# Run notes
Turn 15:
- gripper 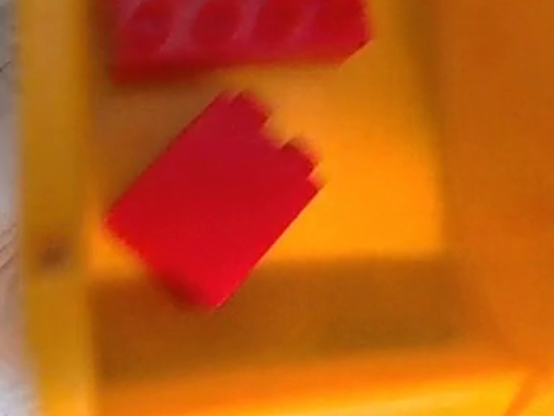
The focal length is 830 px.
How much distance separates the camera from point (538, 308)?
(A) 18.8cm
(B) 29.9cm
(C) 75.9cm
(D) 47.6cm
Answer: A
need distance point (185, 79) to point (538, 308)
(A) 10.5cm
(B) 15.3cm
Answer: A
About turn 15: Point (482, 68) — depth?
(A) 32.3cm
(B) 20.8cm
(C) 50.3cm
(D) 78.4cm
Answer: B
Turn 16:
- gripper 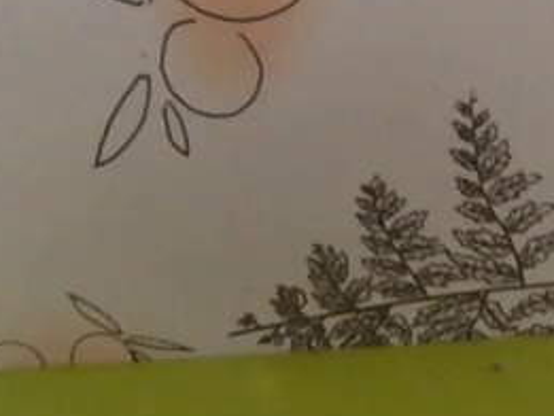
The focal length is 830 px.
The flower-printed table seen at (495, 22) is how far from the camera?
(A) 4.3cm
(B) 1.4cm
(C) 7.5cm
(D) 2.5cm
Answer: C
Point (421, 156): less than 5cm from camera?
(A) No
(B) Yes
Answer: A
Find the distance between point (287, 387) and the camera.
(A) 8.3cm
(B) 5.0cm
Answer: A
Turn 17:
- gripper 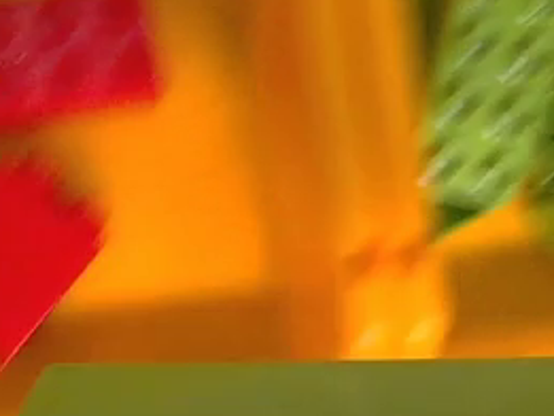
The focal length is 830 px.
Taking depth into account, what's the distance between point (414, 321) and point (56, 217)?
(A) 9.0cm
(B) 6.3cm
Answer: A
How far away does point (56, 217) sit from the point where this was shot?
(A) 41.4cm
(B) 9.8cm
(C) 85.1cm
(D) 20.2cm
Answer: D
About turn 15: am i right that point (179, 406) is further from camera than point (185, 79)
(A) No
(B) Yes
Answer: A
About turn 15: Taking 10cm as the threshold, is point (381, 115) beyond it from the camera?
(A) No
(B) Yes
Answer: B
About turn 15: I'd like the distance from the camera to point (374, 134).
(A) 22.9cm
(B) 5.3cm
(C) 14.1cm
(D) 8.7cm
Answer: A
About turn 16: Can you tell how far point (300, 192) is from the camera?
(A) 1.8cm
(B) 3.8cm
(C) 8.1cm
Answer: C
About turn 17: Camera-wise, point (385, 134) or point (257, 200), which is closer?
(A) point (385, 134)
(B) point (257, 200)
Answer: A
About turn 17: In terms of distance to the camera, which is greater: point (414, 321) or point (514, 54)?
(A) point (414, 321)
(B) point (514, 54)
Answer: B
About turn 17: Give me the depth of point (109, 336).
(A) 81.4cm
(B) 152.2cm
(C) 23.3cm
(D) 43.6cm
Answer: C
